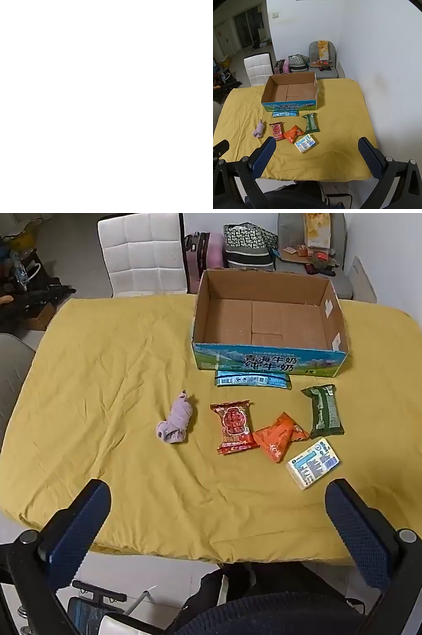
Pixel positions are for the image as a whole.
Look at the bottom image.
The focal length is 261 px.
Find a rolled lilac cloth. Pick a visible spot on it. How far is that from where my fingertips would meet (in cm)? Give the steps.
Where the fingertips would meet: at (217, 471), depth ~ 13.1 cm
Rolled lilac cloth: at (175, 422), depth ~ 52.1 cm
Ahead = object depth - fingertip depth = 52.1 - 13.1 = 39.0 cm
Right of the fingertips ~ -8.5 cm
Down from the fingertips ~ 0.4 cm
Total distance = sqrt(ahead**2 + right**2 + down**2) = sqrt(39.0**2 + (-8.5)**2 + 0.4**2) = 39.9 cm
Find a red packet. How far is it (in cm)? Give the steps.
Location: (233, 426)
Edges: (230, 402), (238, 452)
Size in pixels = sqrt((238 - 230)**2 + (452 - 402)**2) = 51 px
Physical size ~ 10.5 cm
Distance = focal length * physical size / size in pixels = 261 * 10.5 / 51 = 53.7 cm
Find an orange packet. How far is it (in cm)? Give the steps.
Location: (279, 435)
Edges: (263, 450), (296, 422)
Size in pixels = sqrt((296 - 263)**2 + (450 - 422)**2) = 43 px
Physical size ~ 8.6 cm
Distance = focal length * physical size / size in pixels = 261 * 8.6 / 43 = 52.2 cm
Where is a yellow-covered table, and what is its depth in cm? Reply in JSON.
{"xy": [97, 413], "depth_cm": 57.2}
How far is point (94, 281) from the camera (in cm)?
193.0
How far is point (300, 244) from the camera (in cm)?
120.7
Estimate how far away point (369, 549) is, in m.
0.074
